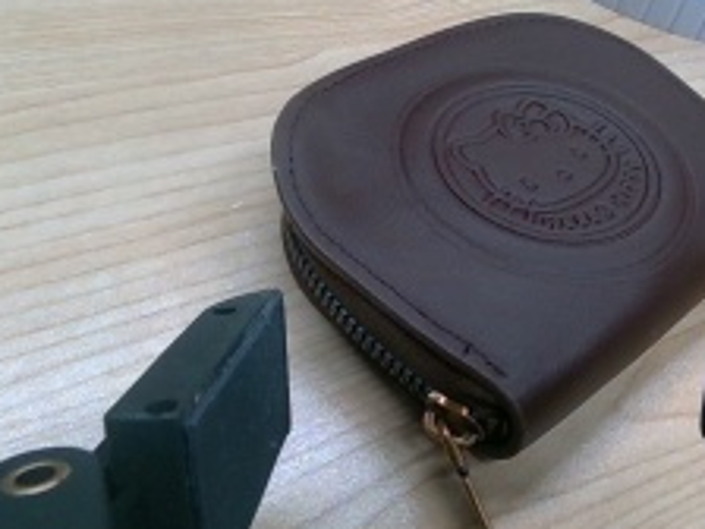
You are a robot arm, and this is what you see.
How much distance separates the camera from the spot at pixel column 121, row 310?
0.140 m
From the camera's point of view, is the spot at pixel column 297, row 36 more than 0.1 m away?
yes
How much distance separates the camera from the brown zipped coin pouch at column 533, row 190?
0.135 m
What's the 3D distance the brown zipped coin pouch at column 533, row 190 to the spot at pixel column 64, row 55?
0.128 m
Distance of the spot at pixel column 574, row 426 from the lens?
0.133 m
